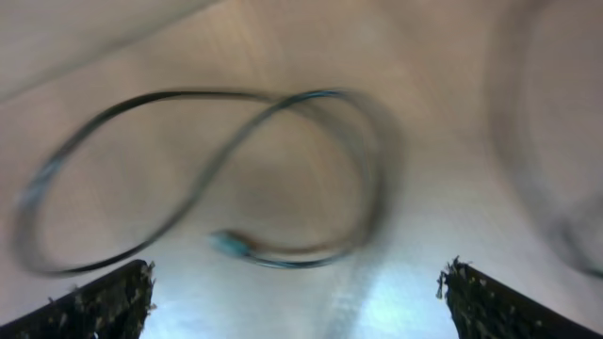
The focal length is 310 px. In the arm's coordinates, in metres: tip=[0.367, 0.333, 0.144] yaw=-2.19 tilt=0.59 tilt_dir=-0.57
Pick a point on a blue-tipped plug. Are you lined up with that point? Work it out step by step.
Blue-tipped plug: pixel (229, 244)
Going straight down, the gripper lands at: (307, 237)
Gap right in the image ≈ -0.062 m
Gap up in the image ≈ -0.006 m
Image right, in the arm's axes = (cos(yaw), sin(yaw)) = (cos(-2.19), sin(-2.19)) = (-0.580, -0.814)
Image up, in the arm's axes = (-sin(yaw), cos(yaw)) = (0.814, -0.580)
Move = gap right * image right + gap up * image up = -0.062 * (-0.580, -0.814) + (-0.006) * (0.814, -0.580) = (0.031, 0.054) m
Target = tip + move = (0.367, 0.333) + (0.031, 0.054) = (0.398, 0.387) m
Distance to move = sqrt(0.031^2 + 0.054^2) = 0.062 m
Lined up (within 0.02 m)? 0.062 >= 0.02, so no
